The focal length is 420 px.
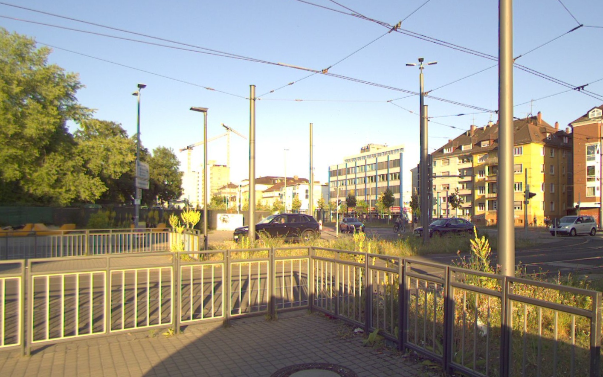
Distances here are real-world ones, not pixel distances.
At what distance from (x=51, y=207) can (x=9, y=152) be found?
514 inches

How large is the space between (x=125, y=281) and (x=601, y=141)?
75162 millimetres

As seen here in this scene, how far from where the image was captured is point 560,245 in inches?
684

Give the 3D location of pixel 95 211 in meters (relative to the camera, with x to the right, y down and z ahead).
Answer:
(-18.12, 2.02, 39.33)

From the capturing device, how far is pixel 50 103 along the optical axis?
52.9 meters

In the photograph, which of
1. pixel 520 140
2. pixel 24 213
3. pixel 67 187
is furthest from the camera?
pixel 520 140

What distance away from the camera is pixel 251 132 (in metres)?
17.0

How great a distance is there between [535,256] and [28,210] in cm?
4452

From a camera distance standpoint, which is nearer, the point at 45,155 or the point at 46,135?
the point at 45,155

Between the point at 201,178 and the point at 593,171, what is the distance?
70914 millimetres

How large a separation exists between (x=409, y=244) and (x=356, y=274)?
12.1 meters

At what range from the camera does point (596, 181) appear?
63170mm

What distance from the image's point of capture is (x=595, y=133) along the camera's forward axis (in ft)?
207

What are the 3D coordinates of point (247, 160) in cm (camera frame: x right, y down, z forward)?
(-207, -106, 1696)

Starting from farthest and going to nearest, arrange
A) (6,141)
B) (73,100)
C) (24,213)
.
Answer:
1. (73,100)
2. (6,141)
3. (24,213)

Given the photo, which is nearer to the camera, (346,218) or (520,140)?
(346,218)

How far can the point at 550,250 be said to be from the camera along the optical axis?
15187 millimetres

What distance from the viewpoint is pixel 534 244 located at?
18.3 m

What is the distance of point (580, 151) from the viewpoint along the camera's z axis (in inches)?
2563

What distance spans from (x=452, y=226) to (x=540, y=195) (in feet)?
205

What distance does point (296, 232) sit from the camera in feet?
64.3

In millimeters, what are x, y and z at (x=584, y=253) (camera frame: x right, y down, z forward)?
(10036, 2227, 13890)

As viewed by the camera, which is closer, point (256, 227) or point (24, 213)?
point (256, 227)
